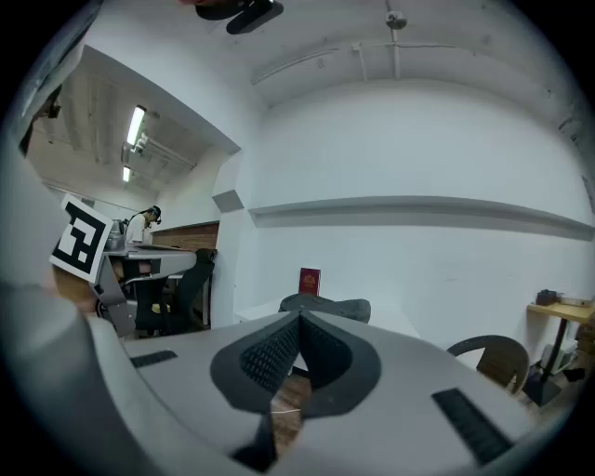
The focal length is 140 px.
Q1. Does point (368, 277) appear deeper in the image than the bag seen at (327, 306)? (yes/no)
A1. yes

Q2. Does point (350, 241) appear deeper in the image than point (257, 118)? (yes/no)
A2. no

Q3. What's the camera's distance to point (207, 252)? Use cm. A rough figure will do.
A3. 127

Q4. Depth reading at point (223, 284)? Use cm. A rough figure will do.
A4. 125

Q5. If I'm looking through this camera, how far away is point (299, 217)? Use cm. A rough figure will do.
A5. 122

Q6. what is distance of point (244, 218) to the camera
Use cm. A rough figure will do.
A6. 127

